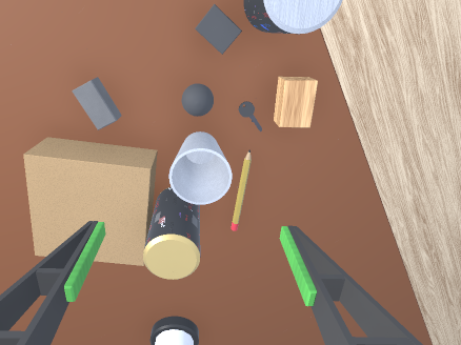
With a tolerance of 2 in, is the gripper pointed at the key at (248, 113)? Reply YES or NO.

NO.

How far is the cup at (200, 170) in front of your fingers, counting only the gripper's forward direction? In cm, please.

27.7 cm.

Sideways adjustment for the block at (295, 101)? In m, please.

0.117 m right.

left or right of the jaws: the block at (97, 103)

Left.

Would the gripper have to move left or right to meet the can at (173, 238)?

Left.

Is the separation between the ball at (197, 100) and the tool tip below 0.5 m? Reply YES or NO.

YES.

